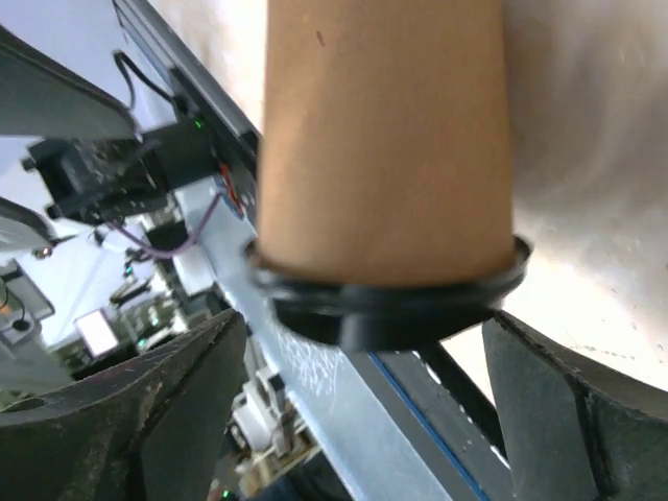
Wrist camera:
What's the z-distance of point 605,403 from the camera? around 2.8 inches
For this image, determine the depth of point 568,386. around 3.2 inches
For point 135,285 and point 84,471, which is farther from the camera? point 135,285
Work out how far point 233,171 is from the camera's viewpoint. around 18.2 inches
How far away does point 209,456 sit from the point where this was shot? around 4.6 inches
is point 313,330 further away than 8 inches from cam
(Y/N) N
